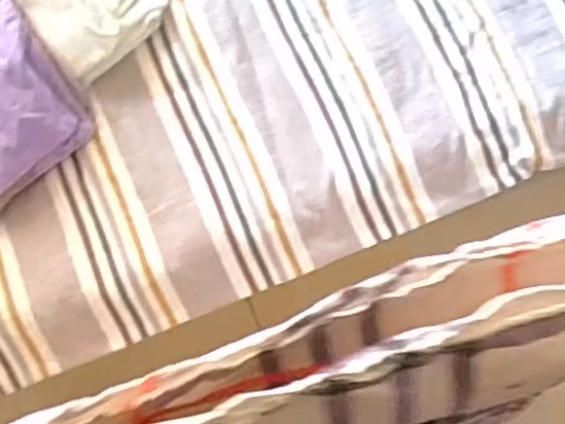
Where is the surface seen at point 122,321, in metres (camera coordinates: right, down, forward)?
(-0.200, 0.139, 0.914)

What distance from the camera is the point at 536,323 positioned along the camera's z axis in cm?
29.9

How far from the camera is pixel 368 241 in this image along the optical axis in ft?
2.992

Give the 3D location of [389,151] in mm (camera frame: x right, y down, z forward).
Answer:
(134, -74, 911)

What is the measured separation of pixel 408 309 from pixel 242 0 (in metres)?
0.659

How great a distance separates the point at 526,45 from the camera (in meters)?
0.921

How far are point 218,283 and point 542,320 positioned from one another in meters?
0.648

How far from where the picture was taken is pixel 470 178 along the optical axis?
90.9 centimetres

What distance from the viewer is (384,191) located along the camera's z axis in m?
0.909

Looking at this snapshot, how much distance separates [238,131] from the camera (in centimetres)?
93.2

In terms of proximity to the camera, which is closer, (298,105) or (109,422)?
(109,422)

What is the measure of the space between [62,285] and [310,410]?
2.210 feet

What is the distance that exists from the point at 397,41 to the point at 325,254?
0.287 metres

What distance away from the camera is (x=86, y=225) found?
92.9 cm

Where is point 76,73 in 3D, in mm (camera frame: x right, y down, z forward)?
(-259, -173, 936)

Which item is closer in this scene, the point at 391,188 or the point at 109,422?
the point at 109,422

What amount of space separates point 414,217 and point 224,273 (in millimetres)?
248

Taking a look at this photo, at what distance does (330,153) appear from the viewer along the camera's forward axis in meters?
0.914

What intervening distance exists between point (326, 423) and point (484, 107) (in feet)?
2.214

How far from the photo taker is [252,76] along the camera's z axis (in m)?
0.946

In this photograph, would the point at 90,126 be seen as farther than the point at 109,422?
Yes
